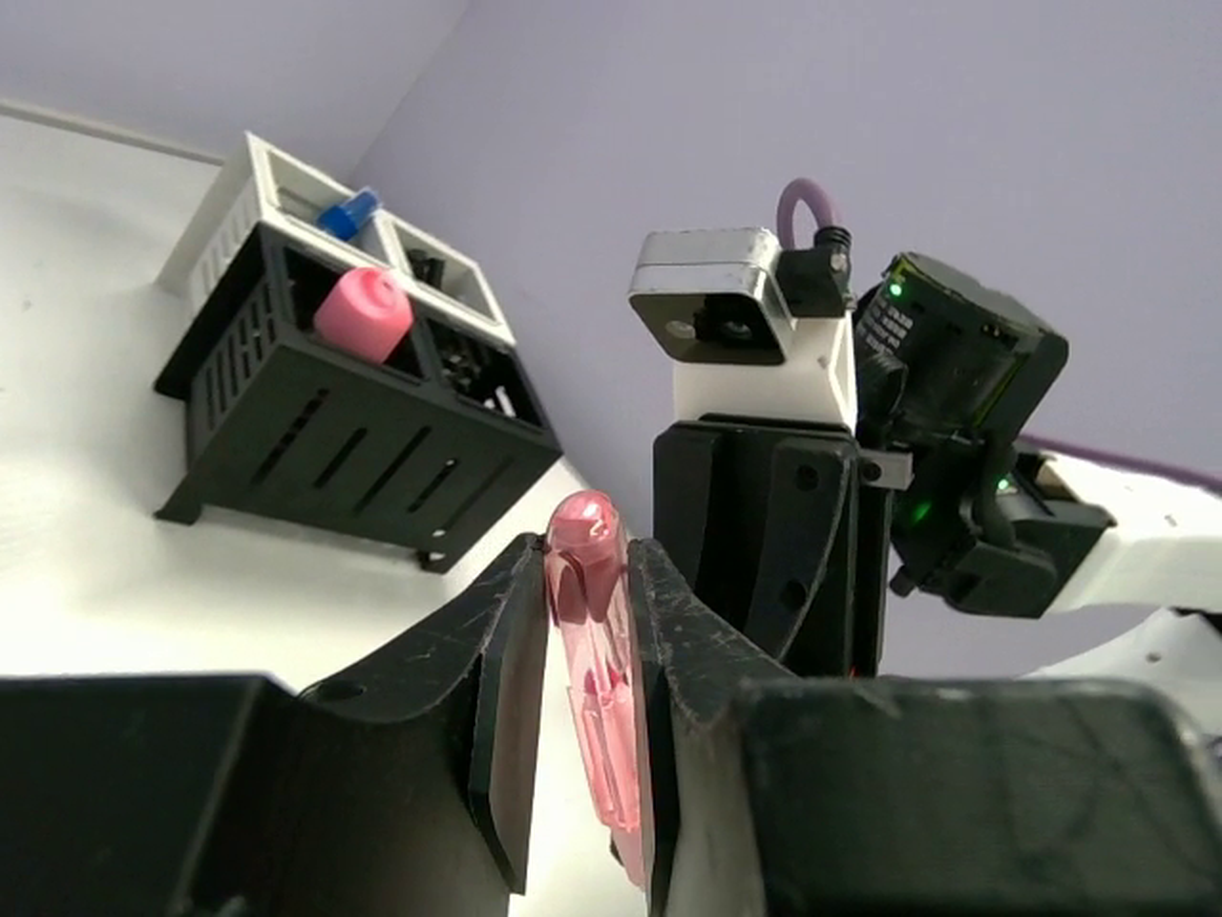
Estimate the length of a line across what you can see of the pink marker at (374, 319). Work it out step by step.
Real size ~ 4.1 cm
Opposite edges: (334, 289), (401, 339)
Apparent size = sqrt((401 - 334)**2 + (339 - 289)**2) = 84 px
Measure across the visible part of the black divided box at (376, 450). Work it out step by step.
Real size ~ 21.3 cm
Opposite edges: (174, 352), (502, 511)
Apparent size = sqrt((502 - 174)**2 + (511 - 352)**2) = 365 px
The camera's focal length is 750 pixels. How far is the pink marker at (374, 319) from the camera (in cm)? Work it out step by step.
Distance from the camera = focal length * real size / apparent size = 750 * 4.1 / 84 = 36.6 cm
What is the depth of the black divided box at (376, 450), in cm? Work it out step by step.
Distance from the camera = focal length * real size / apparent size = 750 * 21.3 / 365 = 43.8 cm
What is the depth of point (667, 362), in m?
0.80
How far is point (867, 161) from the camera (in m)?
0.69
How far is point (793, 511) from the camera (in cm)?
21.2
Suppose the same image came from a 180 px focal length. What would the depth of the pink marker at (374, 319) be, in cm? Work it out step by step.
Distance from the camera = focal length * real size / apparent size = 180 * 4.1 / 84 = 8.8 cm
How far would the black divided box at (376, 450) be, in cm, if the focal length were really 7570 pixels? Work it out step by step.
Distance from the camera = focal length * real size / apparent size = 7570 * 21.3 / 365 = 441.8 cm
